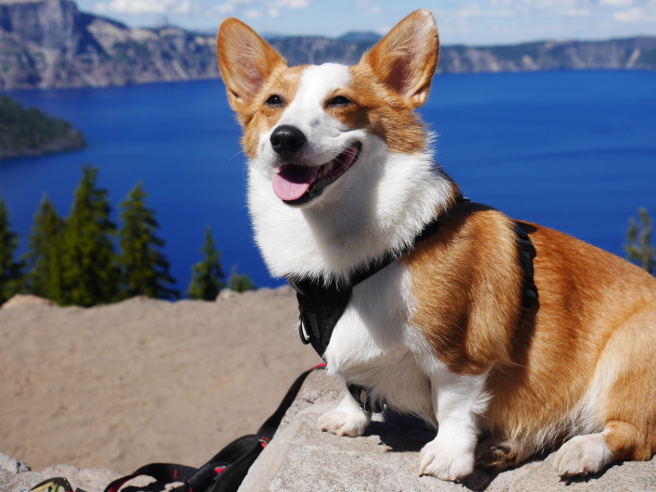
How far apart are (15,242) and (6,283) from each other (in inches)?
155

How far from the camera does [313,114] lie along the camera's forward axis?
2.62 m

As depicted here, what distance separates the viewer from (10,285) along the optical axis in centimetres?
3770

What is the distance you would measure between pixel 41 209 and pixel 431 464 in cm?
4501

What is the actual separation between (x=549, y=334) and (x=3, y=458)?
177 inches

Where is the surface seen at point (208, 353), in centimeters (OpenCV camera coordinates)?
(-230, 207, 1010)

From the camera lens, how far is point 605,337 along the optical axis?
2899 millimetres

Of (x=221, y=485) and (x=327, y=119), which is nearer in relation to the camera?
(x=327, y=119)

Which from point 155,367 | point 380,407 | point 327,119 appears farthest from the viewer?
point 155,367

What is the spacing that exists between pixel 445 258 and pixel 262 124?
4.02 feet

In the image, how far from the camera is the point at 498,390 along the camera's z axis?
2925mm

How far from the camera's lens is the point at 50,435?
8022mm

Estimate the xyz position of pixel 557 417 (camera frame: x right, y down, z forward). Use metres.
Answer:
(1.28, 0.96, 2.95)

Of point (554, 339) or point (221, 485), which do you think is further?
point (221, 485)

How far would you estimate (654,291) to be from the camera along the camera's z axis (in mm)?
3070

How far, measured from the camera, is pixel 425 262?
2.66 meters

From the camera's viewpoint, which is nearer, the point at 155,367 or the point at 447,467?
the point at 447,467

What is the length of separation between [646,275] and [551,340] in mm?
853

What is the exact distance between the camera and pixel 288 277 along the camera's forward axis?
2868mm

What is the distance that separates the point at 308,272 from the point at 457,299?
0.78 metres

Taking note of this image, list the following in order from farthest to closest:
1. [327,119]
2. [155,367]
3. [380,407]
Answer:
[155,367], [380,407], [327,119]

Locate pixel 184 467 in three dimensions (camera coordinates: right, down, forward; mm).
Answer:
(-1110, 1716, 4052)

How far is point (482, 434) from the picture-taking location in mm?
3069
